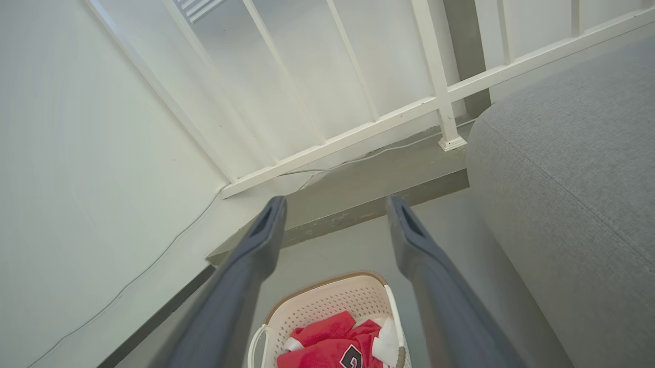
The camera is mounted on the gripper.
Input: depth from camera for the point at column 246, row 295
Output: 6.9 cm
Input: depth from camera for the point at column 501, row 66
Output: 72.6 cm
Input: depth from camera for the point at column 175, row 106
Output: 84.1 cm
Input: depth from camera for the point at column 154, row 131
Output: 84.1 cm
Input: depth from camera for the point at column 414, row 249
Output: 8.2 cm
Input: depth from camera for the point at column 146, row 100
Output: 81.3 cm
